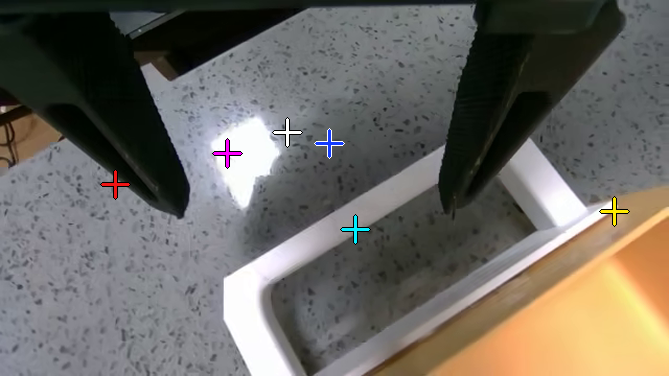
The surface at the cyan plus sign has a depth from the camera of 14.1 centimetres.
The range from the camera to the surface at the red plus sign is 17.6 centimetres.
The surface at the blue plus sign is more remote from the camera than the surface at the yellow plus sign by 5.3 centimetres.
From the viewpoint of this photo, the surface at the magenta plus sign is 17.9 centimetres away.
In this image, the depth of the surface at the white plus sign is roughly 18.0 centimetres.
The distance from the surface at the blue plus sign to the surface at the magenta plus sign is 5.5 centimetres.
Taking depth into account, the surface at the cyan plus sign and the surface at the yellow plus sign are 9.8 centimetres apart.
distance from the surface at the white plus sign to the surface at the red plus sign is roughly 9.4 centimetres
